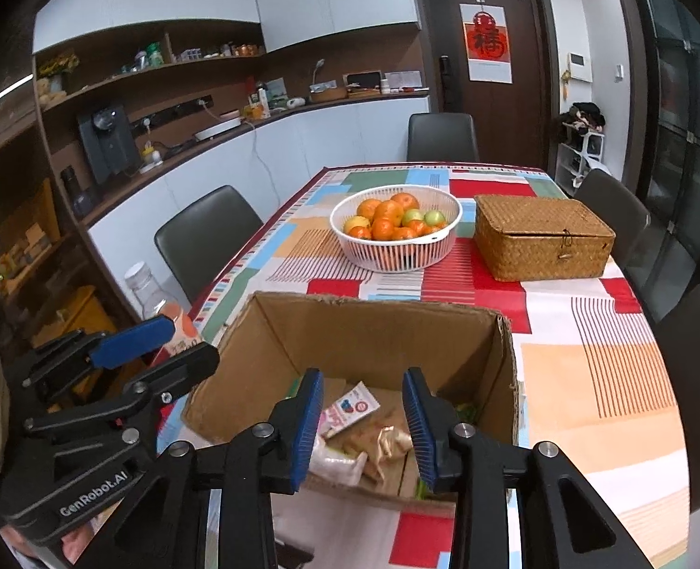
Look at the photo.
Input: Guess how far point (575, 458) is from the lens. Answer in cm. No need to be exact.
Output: 21
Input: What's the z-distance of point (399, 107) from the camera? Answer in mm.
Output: 1589
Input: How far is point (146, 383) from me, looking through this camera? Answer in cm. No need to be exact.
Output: 10
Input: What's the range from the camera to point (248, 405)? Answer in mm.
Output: 265
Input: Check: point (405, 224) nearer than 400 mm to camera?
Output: No
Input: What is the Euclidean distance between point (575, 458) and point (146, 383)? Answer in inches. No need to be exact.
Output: 15
